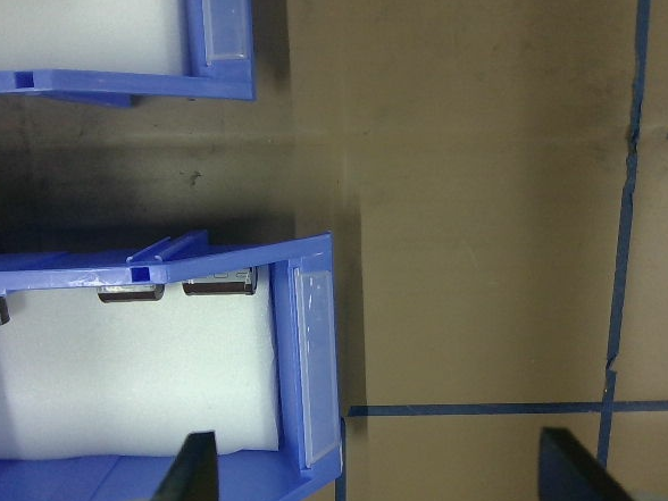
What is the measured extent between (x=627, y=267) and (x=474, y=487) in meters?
0.24

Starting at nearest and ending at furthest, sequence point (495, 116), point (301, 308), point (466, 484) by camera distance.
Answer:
1. point (301, 308)
2. point (495, 116)
3. point (466, 484)

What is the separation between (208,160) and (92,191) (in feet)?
0.33

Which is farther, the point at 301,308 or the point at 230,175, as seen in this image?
the point at 230,175

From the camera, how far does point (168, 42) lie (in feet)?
1.26

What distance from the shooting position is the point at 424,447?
0.48 m

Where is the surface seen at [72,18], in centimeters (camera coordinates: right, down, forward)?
(-19.2, -17.0, 38.5)

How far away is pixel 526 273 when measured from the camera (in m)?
0.45

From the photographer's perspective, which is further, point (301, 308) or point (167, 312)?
point (167, 312)

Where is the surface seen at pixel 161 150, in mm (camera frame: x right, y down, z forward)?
(-140, -81, 427)

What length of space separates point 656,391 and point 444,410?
19.0 cm

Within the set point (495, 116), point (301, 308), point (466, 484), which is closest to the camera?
point (301, 308)

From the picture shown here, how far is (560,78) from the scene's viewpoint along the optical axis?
16.33 inches

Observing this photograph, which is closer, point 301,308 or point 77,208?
point 301,308

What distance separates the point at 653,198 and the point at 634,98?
8.4cm

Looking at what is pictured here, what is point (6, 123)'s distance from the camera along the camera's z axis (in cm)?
42.3

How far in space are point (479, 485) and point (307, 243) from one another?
11.54 inches

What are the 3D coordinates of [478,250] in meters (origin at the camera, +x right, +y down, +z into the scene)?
(0.122, 0.000, 0.442)

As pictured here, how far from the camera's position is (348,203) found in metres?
0.43

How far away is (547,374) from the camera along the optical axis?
463mm

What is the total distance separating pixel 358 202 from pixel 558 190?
0.542 ft

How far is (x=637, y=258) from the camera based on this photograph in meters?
0.44

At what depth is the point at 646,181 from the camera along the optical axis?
0.43 meters
